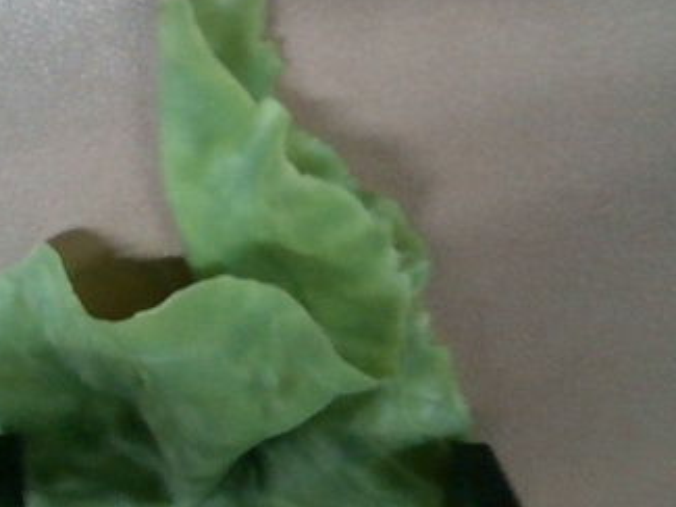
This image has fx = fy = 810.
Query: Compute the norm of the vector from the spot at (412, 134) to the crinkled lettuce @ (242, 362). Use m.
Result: 0.048 m.
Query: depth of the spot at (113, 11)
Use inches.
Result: 5.0 in.
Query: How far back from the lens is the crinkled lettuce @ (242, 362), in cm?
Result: 12.3 cm.
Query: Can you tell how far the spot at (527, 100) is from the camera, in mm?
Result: 135 mm.
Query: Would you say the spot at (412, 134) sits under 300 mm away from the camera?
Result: Yes.
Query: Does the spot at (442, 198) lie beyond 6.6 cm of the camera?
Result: Yes.
